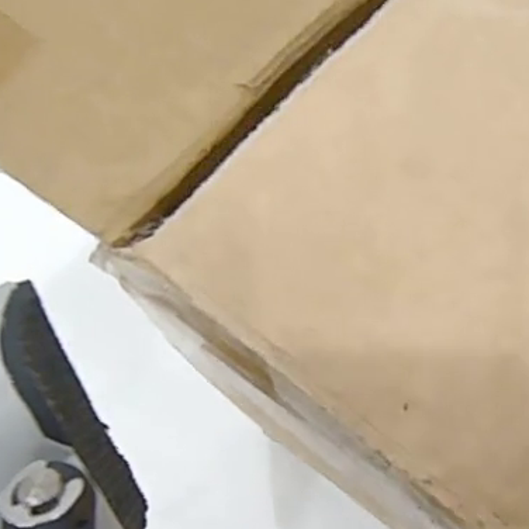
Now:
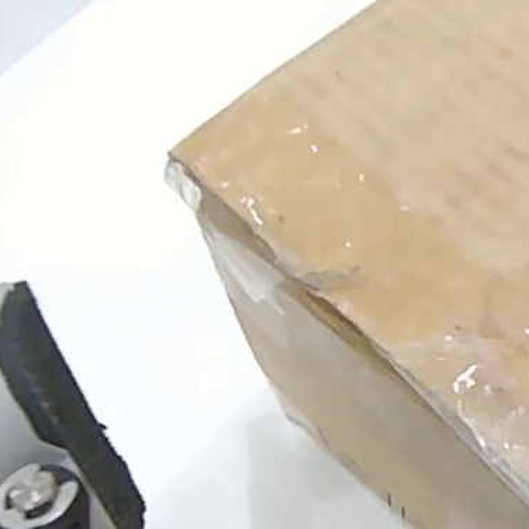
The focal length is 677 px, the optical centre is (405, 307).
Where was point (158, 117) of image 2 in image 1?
hidden
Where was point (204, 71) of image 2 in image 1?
hidden
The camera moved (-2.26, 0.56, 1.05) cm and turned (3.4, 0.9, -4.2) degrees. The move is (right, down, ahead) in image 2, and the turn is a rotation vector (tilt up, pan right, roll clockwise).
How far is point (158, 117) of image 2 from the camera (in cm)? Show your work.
In image 1: hidden, so can't triangulate
Depth by eye ≈ 34.4 cm
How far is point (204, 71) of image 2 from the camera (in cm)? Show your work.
In image 1: hidden, so can't triangulate
Depth by eye ≈ 35.9 cm
